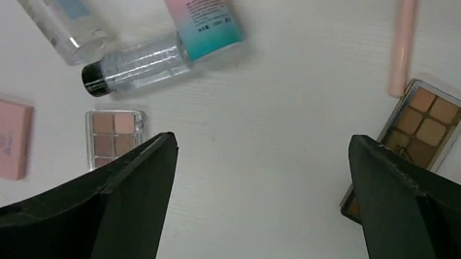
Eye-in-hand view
Prompt: How far apart are the fingertips and the pale pink stick at pixel column 407, row 8? Round it.
Response: 21 centimetres.

Prompt: What left-right shift would put the TCP in line with the capped bottle at pixel column 138, row 65? Round it.
Response: 10 centimetres to the left.

Prompt: how far do the fingers have to go forward to get to the capped bottle at pixel column 138, row 65
Round it.
Response: 13 centimetres.

